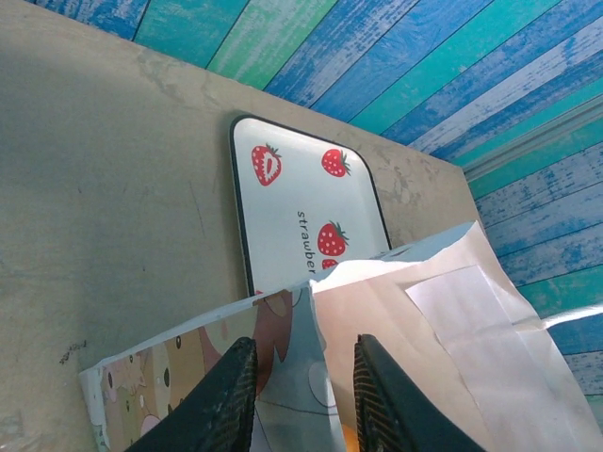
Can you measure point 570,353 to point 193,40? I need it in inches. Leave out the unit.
36.3

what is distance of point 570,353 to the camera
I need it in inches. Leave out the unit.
30.5

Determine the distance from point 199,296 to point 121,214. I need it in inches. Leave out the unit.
4.1

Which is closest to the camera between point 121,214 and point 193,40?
point 121,214

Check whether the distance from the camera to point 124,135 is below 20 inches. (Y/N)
Y.

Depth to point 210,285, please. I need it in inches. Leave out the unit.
14.4

